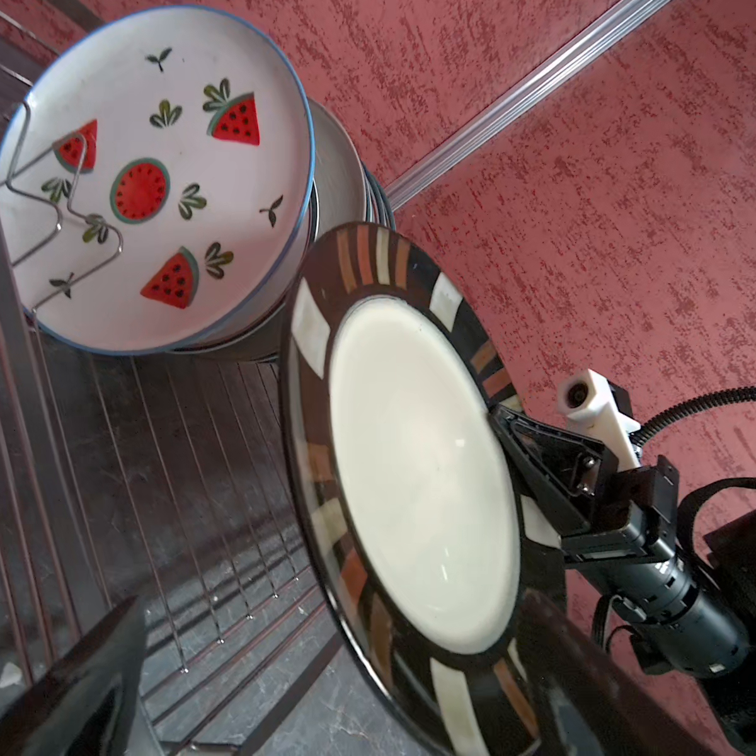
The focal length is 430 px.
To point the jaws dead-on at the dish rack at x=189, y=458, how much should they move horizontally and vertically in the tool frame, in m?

left 0.107 metres / down 0.117 metres

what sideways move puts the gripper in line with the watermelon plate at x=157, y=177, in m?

left 0.105 metres

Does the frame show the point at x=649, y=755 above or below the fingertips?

below

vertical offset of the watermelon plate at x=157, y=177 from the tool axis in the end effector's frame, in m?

up 0.072 metres

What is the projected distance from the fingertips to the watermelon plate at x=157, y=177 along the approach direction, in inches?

9.0 inches

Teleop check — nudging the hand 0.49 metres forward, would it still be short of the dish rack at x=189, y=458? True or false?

false

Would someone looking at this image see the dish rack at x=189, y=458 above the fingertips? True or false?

true

